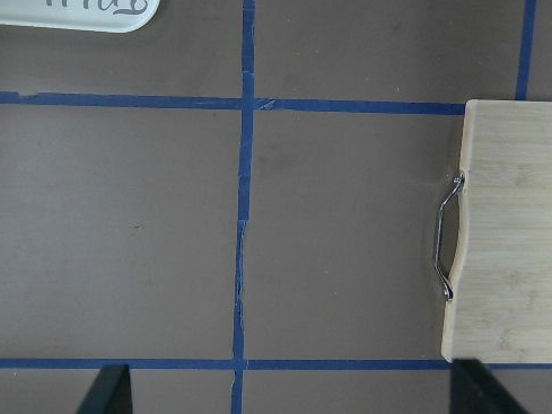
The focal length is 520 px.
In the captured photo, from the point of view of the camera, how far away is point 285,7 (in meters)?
0.42

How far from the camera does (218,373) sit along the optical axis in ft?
1.61

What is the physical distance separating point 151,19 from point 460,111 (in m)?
0.27

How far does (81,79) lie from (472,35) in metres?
0.33

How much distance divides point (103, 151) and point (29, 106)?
70mm

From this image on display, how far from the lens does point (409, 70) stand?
1.463 ft

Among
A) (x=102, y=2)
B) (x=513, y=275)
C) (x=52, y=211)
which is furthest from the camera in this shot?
(x=513, y=275)

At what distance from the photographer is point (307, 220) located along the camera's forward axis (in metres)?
0.47

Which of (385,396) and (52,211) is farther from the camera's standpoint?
(385,396)

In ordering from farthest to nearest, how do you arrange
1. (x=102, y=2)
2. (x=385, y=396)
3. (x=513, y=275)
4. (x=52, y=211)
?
(x=385, y=396) → (x=513, y=275) → (x=52, y=211) → (x=102, y=2)

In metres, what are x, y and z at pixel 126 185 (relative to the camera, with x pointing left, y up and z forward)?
(0.128, 0.018, 0.445)

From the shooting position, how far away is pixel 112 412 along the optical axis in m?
0.13

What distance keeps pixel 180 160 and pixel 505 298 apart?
0.32 metres

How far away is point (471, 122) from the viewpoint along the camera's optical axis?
44.7cm

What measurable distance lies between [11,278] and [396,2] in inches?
16.01

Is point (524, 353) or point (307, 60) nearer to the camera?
point (307, 60)

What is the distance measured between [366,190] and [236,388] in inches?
8.72

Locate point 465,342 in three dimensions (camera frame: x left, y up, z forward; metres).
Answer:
(-0.172, -0.123, 0.490)

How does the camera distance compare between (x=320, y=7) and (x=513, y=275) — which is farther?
(x=513, y=275)

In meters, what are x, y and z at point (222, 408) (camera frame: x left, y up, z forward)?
(0.050, -0.190, 0.501)

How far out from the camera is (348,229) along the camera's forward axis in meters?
0.47

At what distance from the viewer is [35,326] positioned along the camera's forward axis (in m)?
0.46

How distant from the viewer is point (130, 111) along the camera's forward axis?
43.2cm
